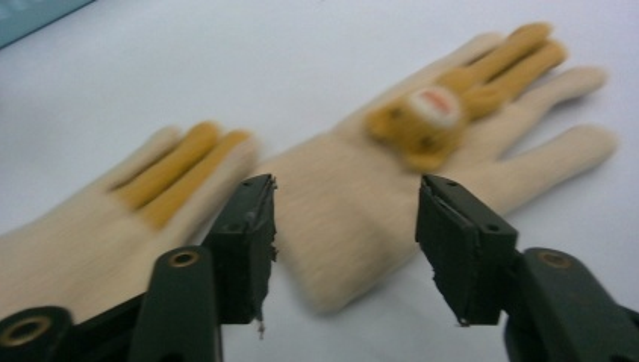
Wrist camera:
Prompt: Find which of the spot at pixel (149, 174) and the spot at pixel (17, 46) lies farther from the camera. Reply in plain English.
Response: It's the spot at pixel (17, 46).

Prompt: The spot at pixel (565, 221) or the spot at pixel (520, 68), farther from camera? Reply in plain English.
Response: the spot at pixel (520, 68)

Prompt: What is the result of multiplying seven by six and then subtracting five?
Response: Thirty-seven

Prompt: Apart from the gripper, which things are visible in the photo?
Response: Two gloves and part of a teal object

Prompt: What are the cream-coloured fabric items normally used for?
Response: They are worn on the hands to keep them warm.

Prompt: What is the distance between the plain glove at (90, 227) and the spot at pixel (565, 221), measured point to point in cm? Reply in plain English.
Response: Roughly 20.9 cm in a straight line.

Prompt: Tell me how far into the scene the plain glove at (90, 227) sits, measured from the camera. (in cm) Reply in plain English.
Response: 14.2 cm, roughly.

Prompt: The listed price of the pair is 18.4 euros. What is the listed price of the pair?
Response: The listed price is 18.4 euros.

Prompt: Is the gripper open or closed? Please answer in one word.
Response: Open

